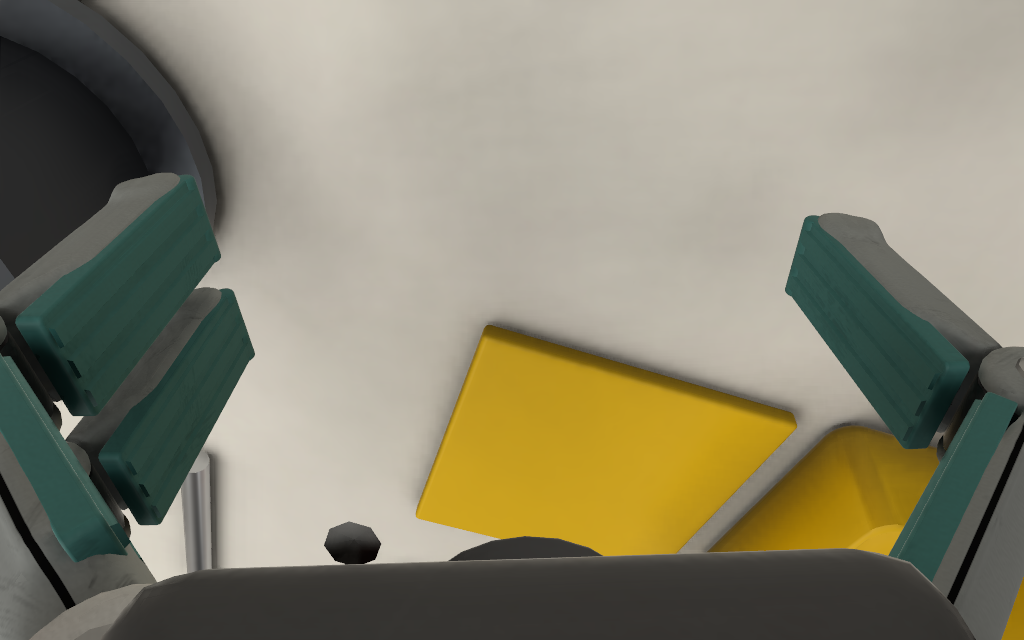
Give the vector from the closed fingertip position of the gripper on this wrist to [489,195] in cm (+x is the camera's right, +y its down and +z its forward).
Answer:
(-0.6, -2.5, 5.2)

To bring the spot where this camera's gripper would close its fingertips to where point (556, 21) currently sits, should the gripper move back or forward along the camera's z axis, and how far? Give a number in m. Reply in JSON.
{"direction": "forward", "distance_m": 0.020}

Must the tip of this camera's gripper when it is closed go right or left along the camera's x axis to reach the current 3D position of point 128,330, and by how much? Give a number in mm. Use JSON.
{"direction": "left", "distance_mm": 61}

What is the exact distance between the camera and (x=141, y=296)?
0.332 ft

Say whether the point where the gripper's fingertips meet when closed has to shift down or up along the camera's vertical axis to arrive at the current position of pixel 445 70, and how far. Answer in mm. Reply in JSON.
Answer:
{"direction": "up", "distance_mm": 53}

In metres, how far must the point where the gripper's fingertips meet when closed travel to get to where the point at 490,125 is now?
0.056

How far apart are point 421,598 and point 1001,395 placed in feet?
0.306

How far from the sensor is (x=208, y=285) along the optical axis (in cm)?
21.6

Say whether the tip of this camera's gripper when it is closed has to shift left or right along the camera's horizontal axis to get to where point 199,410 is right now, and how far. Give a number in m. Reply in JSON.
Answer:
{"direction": "left", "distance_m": 0.059}

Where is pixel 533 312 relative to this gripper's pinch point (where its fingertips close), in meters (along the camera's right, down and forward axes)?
(0.008, 0.010, 0.079)

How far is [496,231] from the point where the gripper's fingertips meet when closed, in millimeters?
62

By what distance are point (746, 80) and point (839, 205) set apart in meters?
0.048

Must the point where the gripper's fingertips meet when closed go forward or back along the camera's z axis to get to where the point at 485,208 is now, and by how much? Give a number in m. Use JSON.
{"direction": "forward", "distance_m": 0.055}

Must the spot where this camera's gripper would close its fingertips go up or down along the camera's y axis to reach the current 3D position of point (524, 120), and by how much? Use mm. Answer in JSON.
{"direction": "up", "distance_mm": 42}

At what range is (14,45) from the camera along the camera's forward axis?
0.154 meters

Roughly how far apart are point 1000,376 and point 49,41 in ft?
0.685

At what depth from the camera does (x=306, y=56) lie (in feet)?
0.534

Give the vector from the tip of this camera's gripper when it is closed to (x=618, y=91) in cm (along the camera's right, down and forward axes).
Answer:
(2.8, -4.7, 2.9)

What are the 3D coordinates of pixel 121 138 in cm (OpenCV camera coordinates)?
(-10.4, -4.8, 16.6)

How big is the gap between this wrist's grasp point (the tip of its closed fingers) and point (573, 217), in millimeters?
60
